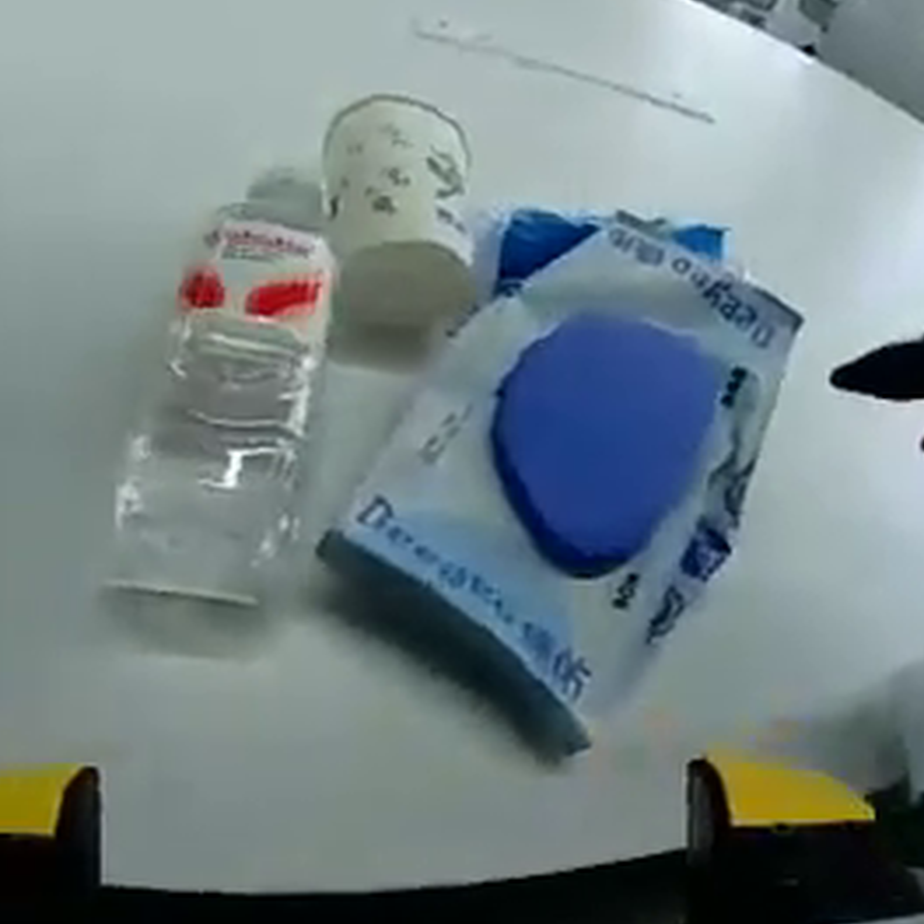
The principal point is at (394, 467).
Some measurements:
(1) Give the paper cup's coordinates in the camera frame, in cm, with axes x right, y down, z forward.
Solution: (0.1, -11.4, 27.9)
(2) Estimate the camera-relative 3D coordinates of the blue tissue pack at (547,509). Units: cm. Axes: x right, y down, z forward.
Solution: (5.1, 2.1, 24.0)
